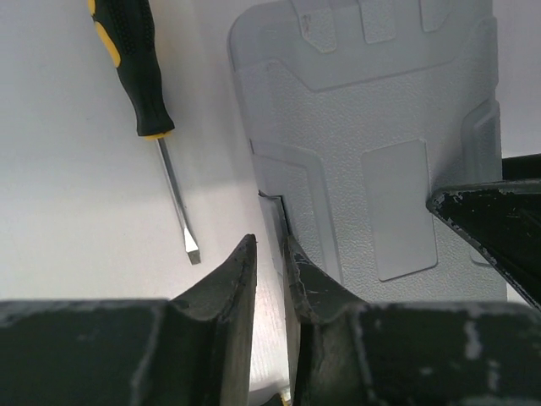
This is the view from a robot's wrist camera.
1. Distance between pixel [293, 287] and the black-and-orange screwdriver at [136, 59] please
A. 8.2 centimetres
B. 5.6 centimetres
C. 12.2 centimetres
C
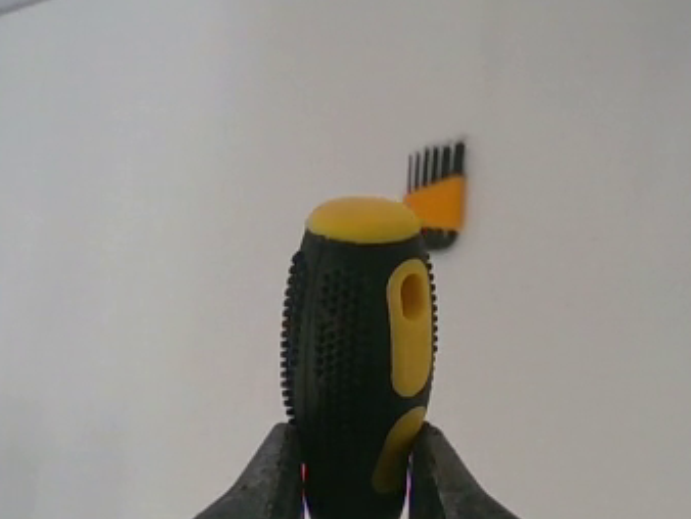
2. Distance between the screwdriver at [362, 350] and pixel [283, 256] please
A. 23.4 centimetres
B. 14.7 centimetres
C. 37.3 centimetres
C
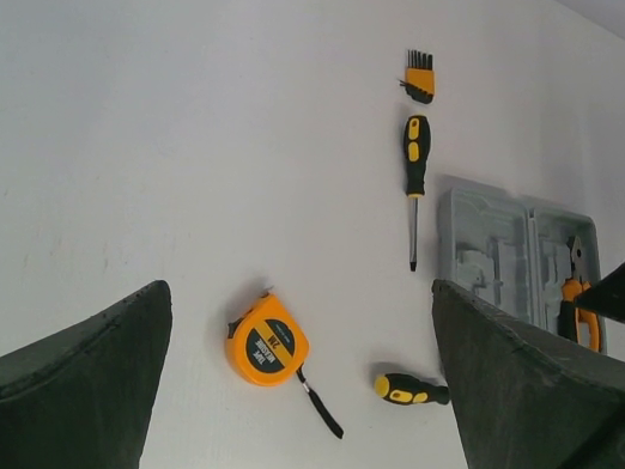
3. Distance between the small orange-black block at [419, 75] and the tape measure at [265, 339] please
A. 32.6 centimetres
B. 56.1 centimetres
A
